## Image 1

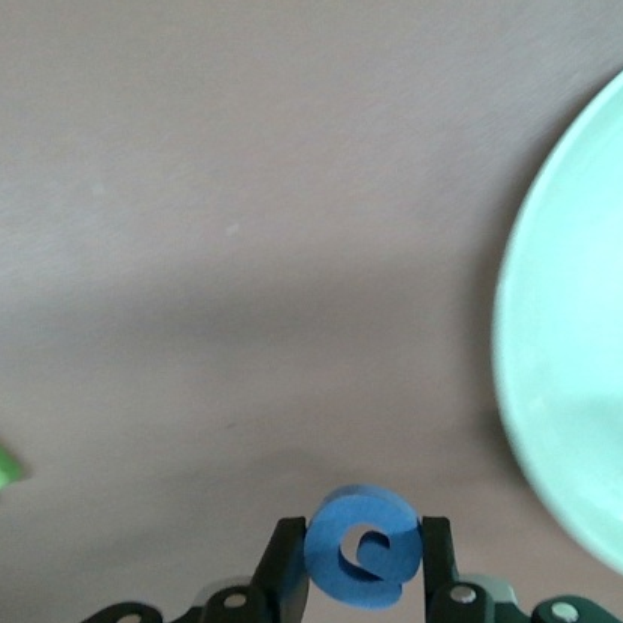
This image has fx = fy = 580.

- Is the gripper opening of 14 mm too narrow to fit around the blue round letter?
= Yes.
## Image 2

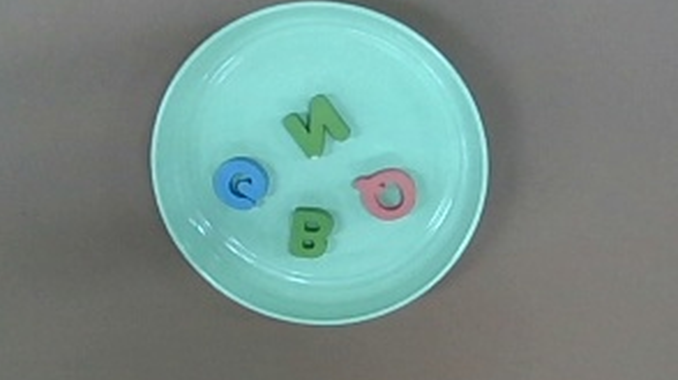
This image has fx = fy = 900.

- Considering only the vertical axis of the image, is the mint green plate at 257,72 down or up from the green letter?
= up
